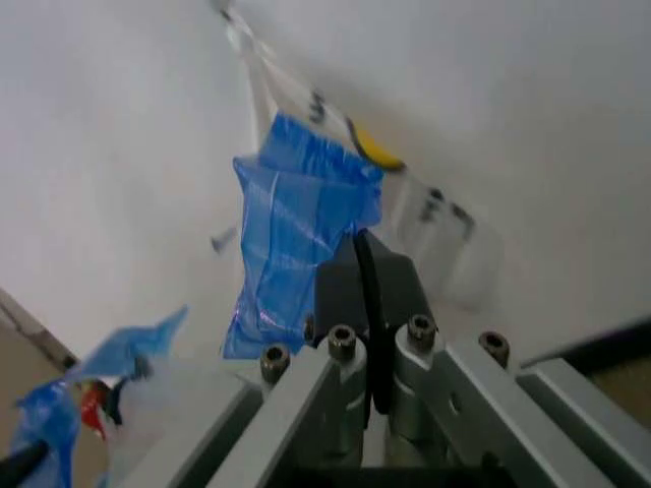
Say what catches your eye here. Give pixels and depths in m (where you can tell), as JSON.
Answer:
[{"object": "wall", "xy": [121, 131], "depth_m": 0.517}, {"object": "blue handle", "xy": [295, 233]}]

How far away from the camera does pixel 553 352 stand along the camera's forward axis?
51.7cm

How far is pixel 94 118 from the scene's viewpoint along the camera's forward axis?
1.686ft

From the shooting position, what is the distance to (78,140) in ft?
1.764

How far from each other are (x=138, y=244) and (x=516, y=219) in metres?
0.642

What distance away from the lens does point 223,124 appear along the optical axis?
479 millimetres

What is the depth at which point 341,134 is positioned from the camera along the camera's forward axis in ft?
1.334

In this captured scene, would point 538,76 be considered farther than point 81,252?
No

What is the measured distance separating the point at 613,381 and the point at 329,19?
53.6 cm

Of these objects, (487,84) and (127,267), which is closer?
(487,84)

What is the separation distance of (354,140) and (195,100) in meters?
0.237

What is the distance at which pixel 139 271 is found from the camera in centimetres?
65.9

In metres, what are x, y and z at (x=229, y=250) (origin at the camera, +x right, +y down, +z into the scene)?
(-0.167, 0.005, 0.592)

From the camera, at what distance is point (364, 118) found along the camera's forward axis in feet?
1.444

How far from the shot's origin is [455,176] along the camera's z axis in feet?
1.475

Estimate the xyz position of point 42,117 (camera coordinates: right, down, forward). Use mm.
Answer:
(-455, -158, 529)

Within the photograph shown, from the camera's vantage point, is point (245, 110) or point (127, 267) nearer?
point (245, 110)

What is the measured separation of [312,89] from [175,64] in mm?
198
